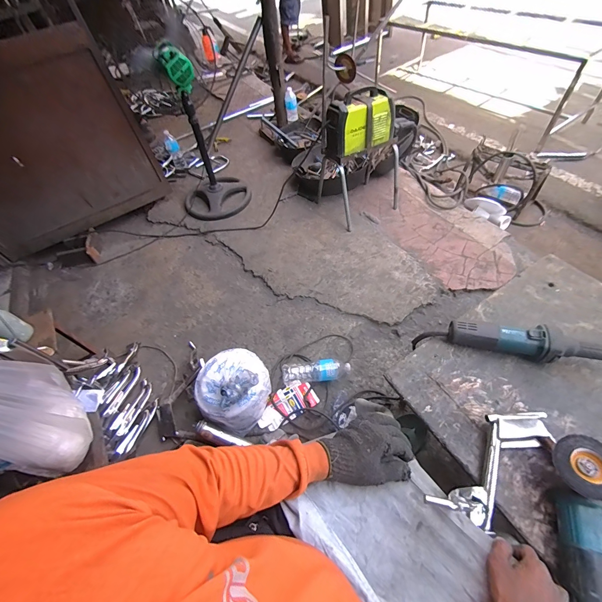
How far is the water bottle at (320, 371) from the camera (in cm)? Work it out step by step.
Edge pixels: (282, 374), (350, 368)
Actual span ≈ 26.0 cm
Span in pixels = √((350 - 282)² + (374 - 368)²) = 68 px
Focal length ≈ 300 px
Distance = focal length · actual span / span in pixels = 300 · 26.0 / 68 = 114.7 cm
